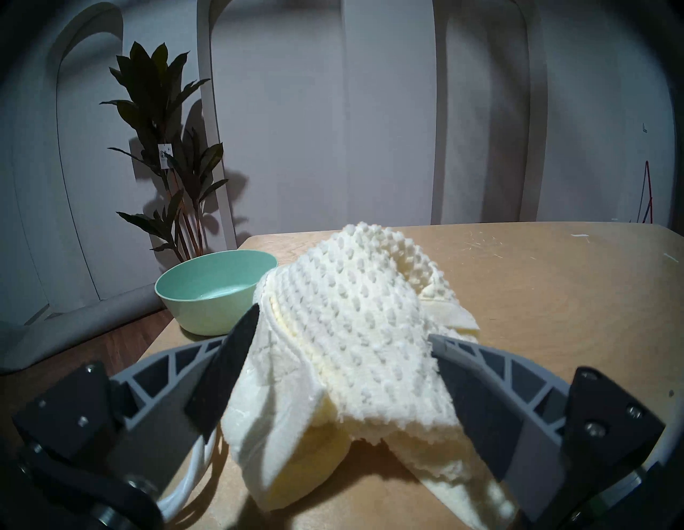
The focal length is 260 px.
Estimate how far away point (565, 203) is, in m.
1.627
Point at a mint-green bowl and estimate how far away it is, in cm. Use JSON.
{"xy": [222, 284], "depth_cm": 31.4}
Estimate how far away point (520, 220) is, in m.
1.815
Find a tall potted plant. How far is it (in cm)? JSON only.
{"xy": [150, 81], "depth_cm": 98.2}
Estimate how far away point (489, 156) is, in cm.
166.6
